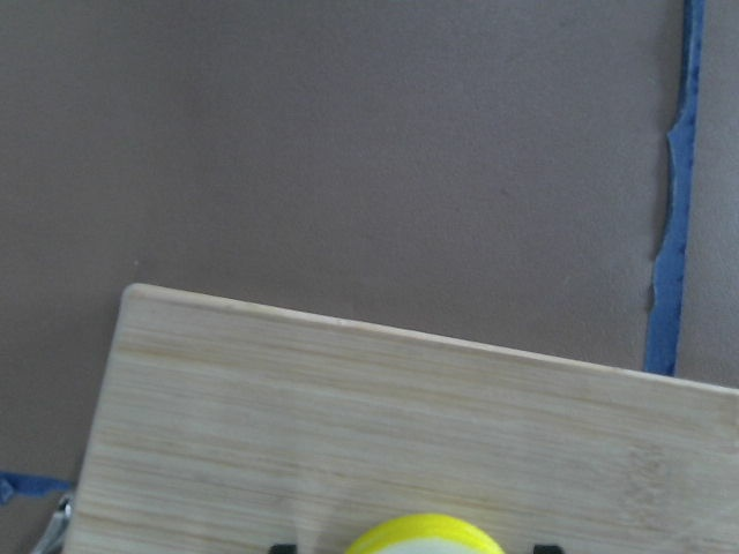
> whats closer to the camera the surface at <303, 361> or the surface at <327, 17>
surface at <303, 361>
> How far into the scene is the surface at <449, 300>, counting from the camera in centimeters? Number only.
17.9
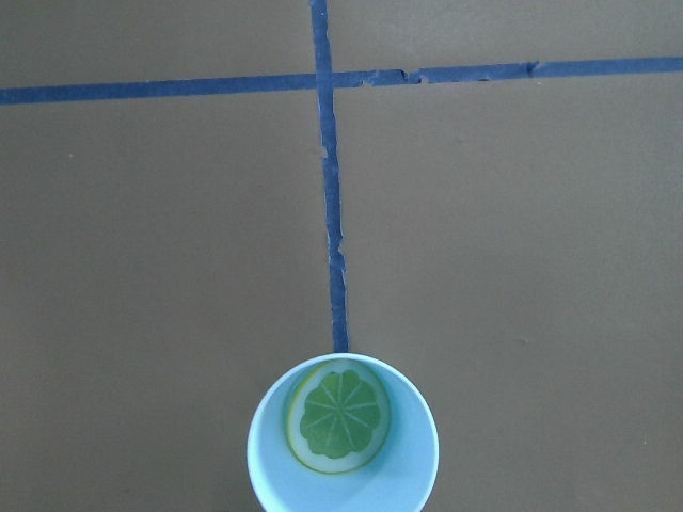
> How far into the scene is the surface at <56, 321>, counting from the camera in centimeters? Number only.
27.8
